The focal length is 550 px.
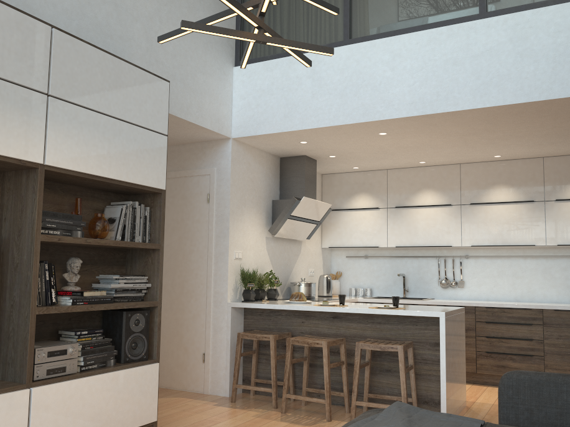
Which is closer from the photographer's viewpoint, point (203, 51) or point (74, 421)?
point (74, 421)

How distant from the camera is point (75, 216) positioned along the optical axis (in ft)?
10.7

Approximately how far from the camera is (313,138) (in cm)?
522

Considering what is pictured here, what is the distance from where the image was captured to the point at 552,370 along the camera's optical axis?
5.38 metres

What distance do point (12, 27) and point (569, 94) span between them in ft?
11.8

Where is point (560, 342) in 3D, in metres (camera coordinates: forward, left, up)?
(5.37, -2.70, -1.27)

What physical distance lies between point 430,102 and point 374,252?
2.94 metres

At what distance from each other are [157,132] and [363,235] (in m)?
3.53

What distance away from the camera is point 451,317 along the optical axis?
172 inches

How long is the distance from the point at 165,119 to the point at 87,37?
738 millimetres

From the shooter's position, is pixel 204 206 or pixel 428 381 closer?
pixel 428 381

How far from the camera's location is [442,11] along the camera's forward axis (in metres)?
4.47

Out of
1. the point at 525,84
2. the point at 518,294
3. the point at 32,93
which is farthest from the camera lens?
the point at 518,294

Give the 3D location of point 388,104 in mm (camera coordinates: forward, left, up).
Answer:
(4550, -854, 897)

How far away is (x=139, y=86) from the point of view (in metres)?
3.68

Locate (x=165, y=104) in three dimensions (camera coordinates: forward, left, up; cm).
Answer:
(391, 85, 77)

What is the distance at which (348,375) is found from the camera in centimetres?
470

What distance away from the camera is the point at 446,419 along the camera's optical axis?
262 cm

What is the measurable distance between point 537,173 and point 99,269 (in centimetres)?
456

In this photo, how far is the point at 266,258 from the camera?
5.75 meters

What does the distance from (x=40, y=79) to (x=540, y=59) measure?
3.37m

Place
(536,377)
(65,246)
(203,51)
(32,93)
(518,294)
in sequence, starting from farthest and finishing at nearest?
(518,294) > (203,51) > (65,246) > (32,93) > (536,377)

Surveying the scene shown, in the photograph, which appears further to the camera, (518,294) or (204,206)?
(518,294)
